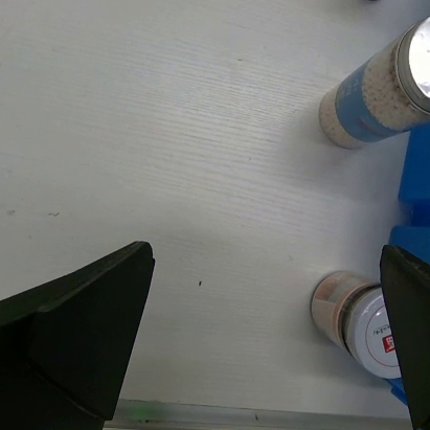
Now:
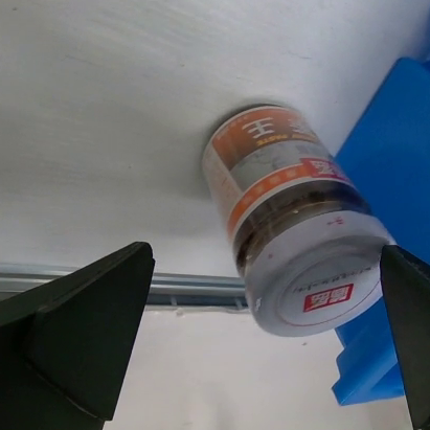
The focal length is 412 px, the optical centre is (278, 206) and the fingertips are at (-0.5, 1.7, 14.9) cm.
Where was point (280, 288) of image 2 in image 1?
[365, 331]
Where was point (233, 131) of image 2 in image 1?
[325, 285]
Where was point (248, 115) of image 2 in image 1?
[330, 277]
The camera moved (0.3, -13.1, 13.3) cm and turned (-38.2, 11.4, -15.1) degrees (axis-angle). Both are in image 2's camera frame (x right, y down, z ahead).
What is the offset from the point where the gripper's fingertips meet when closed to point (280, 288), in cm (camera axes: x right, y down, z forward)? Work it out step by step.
Same point in image 1: (365, 331)
Lens distortion: small
Corrected for the turn = (365, 331) rotated by (38.2, -11.4, 15.1) degrees = (283, 56)
Parallax in y = 56 - 288 = -232 px
Pixels from centre = 56 - 206 = -150 px
Depth = (focal length * move down - pixels from centre * move ahead) / parallax = (412 * (-13.1) - (-150) * 13.3) / (-232) = (-5397.2 - (-1995)) / (-232) = -3402.2 / (-232) = 14.7 cm
Right of the camera = (x - centre x) * depth / focal length = (280 - 278) * 14.7 / 412 = 0.1 cm
Down from the camera = (y - centre y) * depth / focal length = (288 - 206) * 14.7 / 412 = 2.9 cm
From the fingertips = (right, down, depth) - fingertips = (0.1, 2.9, 14.7) - (-0.5, 1.7, 14.9) = (0.6, 1.2, -0.2) cm
Between the fingers? yes
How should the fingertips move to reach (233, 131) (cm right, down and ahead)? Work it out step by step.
Same point in image 1: (325, 285)
Lens distortion: small
Corrected for the turn = (325, 285) rotated by (38.2, -11.4, 15.1) degrees = (257, -5)
Parallax in y = -5 - 131 = -136 px
Pixels from centre = -5 - 206 = -211 px
Depth = (focal length * move down - pixels from centre * move ahead) / parallax = (412 * (-13.1) - (-211) * 13.3) / (-136) = (-5397.2 - (-2806.3)) / (-136) = -2590.9 / (-136) = 19.1 cm
Right of the camera = (x - centre x) * depth / focal length = (233 - 278) * 19.1 / 412 = -2.1 cm
Down from the camera = (y - centre y) * depth / focal length = (131 - 206) * 19.1 / 412 = -3.5 cm
From the fingertips = (right, down, depth) - fingertips = (-2.1, -3.5, 19.1) - (-0.5, 1.7, 14.9) = (-1.6, -5.2, 4.2) cm
Between the fingers? no
